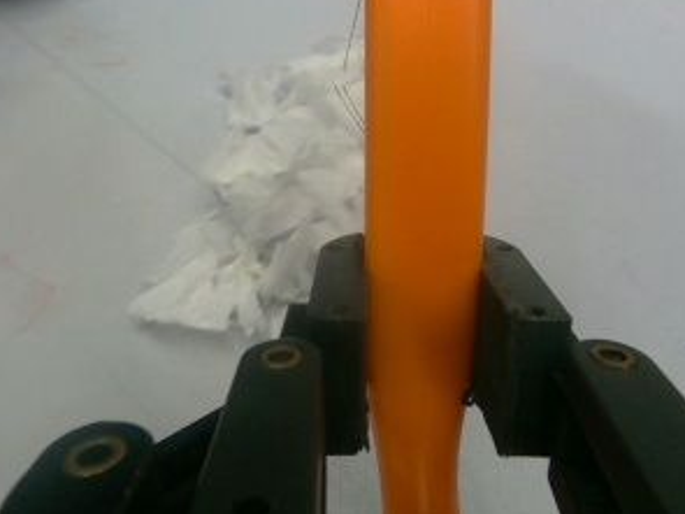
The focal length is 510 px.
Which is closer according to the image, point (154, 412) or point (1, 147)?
point (154, 412)

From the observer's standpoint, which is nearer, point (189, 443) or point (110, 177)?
point (189, 443)

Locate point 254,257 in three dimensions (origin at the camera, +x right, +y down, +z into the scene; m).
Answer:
(-0.040, 0.000, 0.236)

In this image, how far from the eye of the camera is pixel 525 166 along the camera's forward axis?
0.232 m

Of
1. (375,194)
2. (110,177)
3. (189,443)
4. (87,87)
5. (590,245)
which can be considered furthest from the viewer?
(87,87)

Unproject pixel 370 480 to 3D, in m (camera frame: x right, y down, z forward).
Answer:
(0.011, 0.085, 0.193)

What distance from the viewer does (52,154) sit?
28.0 cm

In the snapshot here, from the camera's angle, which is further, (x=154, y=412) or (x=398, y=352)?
(x=154, y=412)

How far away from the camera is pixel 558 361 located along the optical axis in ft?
0.244

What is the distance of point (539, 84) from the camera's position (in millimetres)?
249

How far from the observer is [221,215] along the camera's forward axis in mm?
247

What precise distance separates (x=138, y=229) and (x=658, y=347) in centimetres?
23.9

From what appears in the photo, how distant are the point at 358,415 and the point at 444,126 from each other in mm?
49

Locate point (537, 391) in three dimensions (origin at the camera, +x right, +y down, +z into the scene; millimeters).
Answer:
(30, 20, 75)

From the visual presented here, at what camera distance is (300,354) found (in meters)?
0.073

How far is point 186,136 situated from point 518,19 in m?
0.190

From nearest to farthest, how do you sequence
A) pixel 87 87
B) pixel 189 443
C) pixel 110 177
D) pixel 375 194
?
1. pixel 189 443
2. pixel 375 194
3. pixel 110 177
4. pixel 87 87

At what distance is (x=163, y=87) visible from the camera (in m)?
0.288

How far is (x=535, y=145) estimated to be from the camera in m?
0.236

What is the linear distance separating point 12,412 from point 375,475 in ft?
0.520

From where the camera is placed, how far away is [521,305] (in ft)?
0.252

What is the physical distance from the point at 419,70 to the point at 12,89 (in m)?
0.311

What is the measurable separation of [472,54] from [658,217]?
177 mm
